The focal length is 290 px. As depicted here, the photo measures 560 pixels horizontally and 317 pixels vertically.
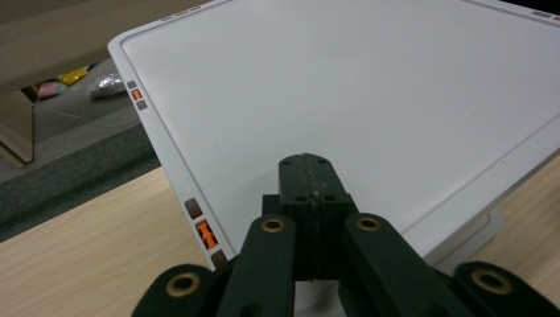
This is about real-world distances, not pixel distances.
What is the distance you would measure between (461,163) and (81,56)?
1.492m

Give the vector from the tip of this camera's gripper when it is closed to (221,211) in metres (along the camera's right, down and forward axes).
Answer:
(-0.033, 0.014, 0.004)

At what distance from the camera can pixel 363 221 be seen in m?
0.072

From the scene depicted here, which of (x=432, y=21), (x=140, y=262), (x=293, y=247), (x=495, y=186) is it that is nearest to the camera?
(x=293, y=247)

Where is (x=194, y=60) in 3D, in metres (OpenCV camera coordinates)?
(-0.059, -0.069, 0.200)

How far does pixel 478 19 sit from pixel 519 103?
90 mm

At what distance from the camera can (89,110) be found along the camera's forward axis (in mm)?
1586

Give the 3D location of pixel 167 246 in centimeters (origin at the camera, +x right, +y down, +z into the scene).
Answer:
(-11.3, 8.8, 28.8)

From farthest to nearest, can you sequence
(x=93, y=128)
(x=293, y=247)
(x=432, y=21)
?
(x=93, y=128), (x=432, y=21), (x=293, y=247)

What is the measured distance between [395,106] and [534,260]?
0.213 m

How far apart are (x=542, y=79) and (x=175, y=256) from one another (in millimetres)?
303

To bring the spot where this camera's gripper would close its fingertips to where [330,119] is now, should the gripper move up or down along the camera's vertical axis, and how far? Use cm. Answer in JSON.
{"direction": "up", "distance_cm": 2.8}

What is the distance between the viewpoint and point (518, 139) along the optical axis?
12.0 centimetres

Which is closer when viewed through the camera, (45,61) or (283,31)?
(283,31)

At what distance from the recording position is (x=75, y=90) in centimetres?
175.0

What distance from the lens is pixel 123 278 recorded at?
272 mm

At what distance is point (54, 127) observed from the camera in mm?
1515

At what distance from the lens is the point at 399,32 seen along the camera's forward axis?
19.3cm

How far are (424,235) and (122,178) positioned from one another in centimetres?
133.2

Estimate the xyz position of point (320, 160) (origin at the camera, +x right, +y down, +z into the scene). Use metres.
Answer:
(0.014, 0.001, 0.100)

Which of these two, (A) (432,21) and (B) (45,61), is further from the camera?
(B) (45,61)

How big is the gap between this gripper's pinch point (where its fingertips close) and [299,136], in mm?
33

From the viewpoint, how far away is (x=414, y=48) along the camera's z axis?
0.179m

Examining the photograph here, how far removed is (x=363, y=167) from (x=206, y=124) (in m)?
0.088

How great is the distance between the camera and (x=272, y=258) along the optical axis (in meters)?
0.060

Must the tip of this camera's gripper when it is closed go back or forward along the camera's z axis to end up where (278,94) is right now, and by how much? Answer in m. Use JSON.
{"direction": "forward", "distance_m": 0.051}

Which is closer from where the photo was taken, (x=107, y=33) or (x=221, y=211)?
(x=221, y=211)
